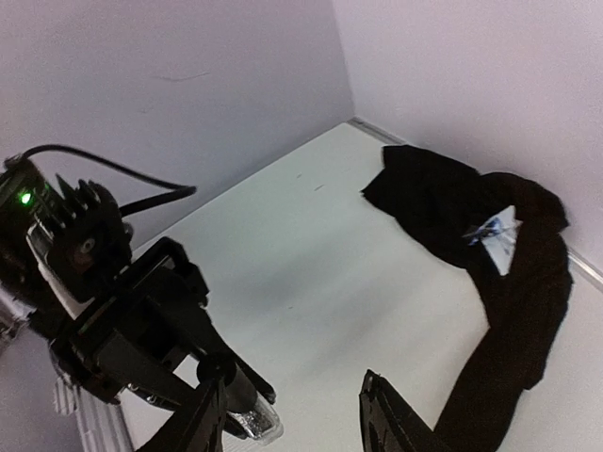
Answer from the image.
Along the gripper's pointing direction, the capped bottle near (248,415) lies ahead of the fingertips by 1.2 centimeters.
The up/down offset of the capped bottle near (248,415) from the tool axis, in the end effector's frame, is 3.8 centimeters down.
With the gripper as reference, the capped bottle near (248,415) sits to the left.
